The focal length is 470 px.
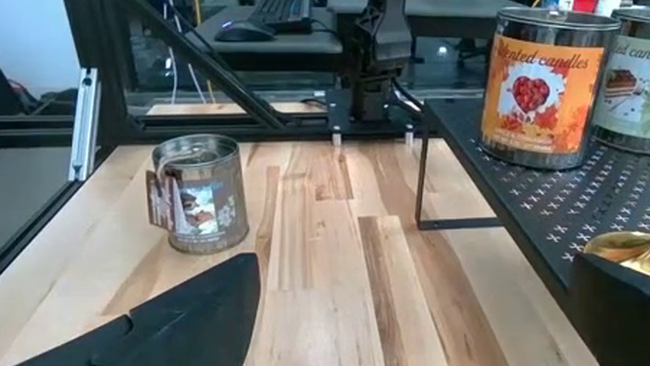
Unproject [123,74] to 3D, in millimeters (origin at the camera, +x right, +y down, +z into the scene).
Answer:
(-273, -149, 676)

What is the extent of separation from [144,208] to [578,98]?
44.7 centimetres

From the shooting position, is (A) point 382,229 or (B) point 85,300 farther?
(A) point 382,229

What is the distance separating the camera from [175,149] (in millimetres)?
446

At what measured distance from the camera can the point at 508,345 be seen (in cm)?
33.4

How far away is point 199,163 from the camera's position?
1.424 ft

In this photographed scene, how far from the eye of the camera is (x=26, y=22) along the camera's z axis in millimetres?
3146

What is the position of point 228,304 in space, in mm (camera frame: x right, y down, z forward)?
(-18, 23, 90)

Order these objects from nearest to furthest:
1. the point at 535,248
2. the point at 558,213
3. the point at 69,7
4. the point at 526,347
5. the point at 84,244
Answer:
1. the point at 535,248
2. the point at 558,213
3. the point at 526,347
4. the point at 84,244
5. the point at 69,7

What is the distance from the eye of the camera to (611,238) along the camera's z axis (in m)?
0.200

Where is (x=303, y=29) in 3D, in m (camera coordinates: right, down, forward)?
(-0.047, -0.362, 1.121)

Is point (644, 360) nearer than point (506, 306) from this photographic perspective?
Yes

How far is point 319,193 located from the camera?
553 mm

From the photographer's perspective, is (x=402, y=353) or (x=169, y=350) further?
(x=402, y=353)

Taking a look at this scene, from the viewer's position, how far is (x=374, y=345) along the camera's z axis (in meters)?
0.341

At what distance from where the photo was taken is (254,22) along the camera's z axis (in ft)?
3.618

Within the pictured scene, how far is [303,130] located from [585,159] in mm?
450

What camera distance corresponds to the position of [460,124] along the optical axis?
0.362 meters

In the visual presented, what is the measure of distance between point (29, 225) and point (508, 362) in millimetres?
474

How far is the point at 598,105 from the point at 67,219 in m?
0.517

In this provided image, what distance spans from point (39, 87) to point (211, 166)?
11.350 ft

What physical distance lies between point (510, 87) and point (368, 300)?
205 millimetres

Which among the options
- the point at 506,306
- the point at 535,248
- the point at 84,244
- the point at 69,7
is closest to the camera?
the point at 535,248
